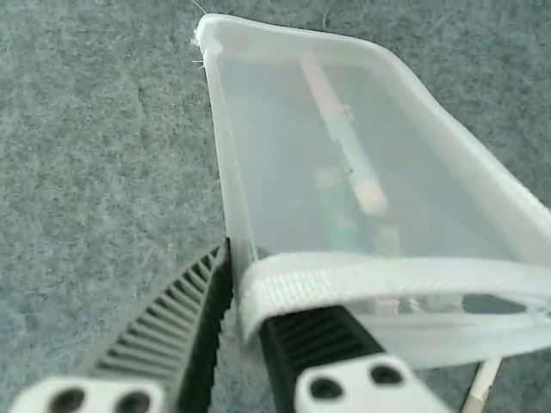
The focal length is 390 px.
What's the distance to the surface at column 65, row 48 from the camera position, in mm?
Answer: About 250 millimetres from the camera.
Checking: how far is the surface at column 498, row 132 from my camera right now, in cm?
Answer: 28.6 centimetres or so.
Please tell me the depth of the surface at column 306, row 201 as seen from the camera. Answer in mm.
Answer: I'd say 236 millimetres.
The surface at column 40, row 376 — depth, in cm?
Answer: Depth: 24.4 centimetres.
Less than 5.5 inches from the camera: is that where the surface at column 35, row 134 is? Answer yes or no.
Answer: no
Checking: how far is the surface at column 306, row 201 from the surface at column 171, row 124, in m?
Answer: I'd say 0.103 metres.
